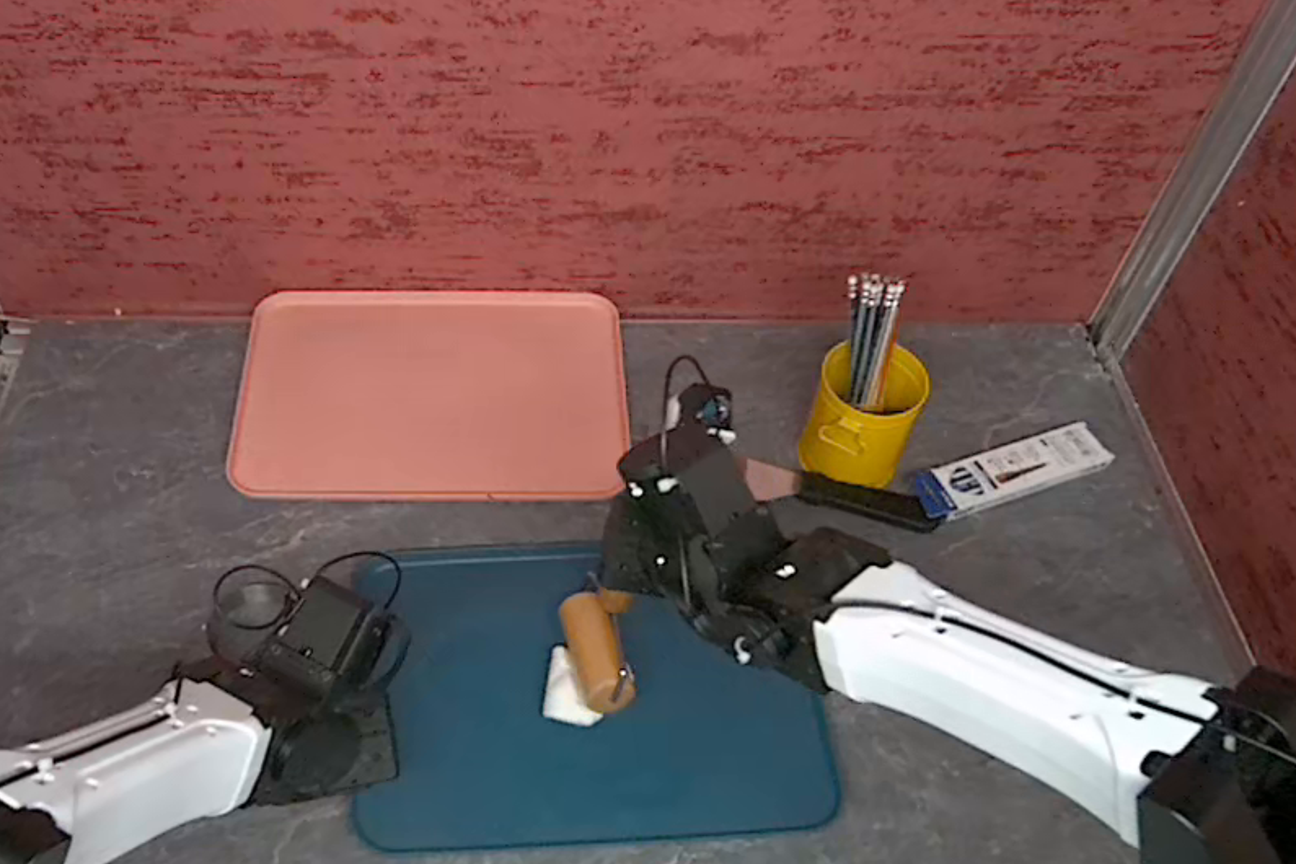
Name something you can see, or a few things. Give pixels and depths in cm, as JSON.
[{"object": "teal tray", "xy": [701, 742], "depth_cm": 93.4}, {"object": "pink tray", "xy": [343, 393], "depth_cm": 118.1}, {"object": "white blue pencil box", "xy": [965, 483], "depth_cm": 109.5}, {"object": "yellow cup", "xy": [843, 440], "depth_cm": 104.2}, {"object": "metal dough scraper", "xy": [828, 493], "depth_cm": 108.5}]
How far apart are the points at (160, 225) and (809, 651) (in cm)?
81.6
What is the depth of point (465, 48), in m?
1.015
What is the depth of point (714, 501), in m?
0.677
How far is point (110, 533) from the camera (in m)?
1.071
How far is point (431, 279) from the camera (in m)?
1.233
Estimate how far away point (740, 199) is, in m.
1.147
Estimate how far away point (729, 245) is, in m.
1.195
